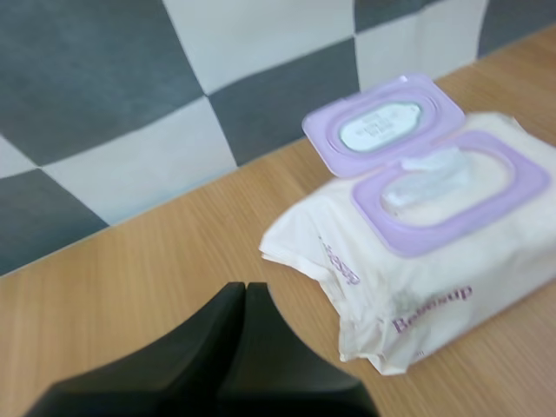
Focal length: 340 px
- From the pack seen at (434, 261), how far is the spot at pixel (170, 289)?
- 21.9 centimeters.
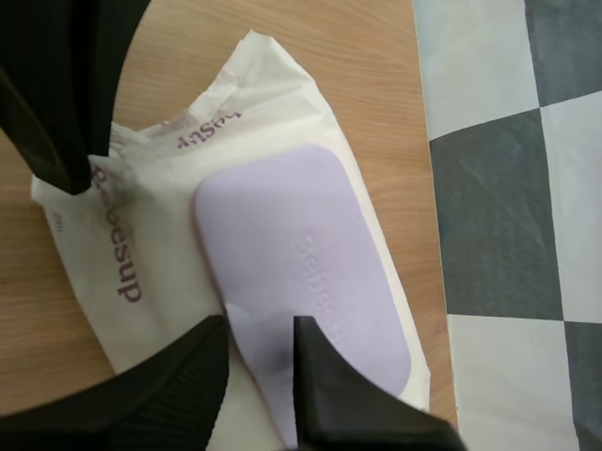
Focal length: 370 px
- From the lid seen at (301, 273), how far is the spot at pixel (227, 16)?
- 17.1 centimeters.
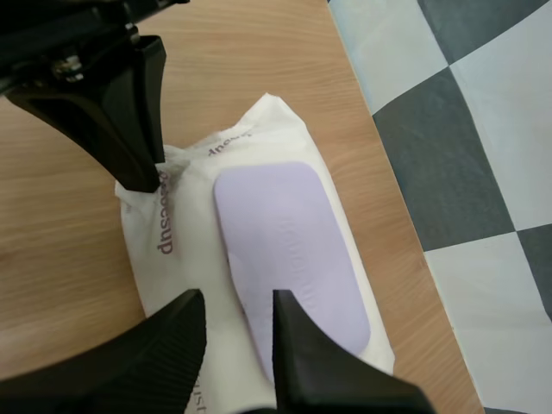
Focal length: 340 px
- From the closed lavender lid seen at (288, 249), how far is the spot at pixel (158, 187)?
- 8.3 centimeters.
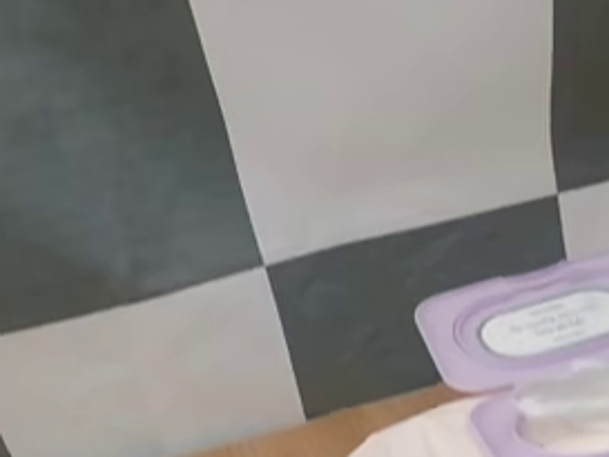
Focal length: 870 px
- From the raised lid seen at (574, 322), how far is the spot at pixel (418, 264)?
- 11.8 centimeters.
